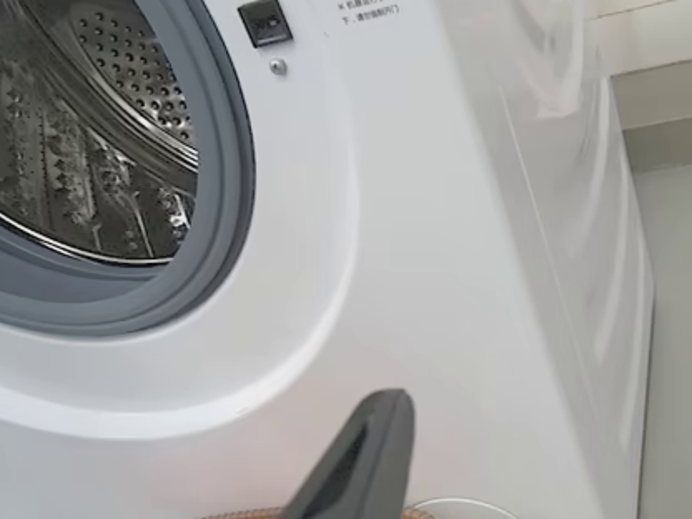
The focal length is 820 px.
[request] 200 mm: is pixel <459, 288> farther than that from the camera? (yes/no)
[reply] Yes.
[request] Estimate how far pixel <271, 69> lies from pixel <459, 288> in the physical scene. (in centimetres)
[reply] ~15.5 cm.
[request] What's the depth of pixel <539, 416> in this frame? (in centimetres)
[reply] ~50.2 cm.
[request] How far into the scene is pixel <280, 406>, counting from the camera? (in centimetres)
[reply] ~57.5 cm.
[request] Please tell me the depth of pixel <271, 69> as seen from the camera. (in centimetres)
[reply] ~45.5 cm.
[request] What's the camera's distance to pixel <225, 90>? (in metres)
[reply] ~0.473 m.
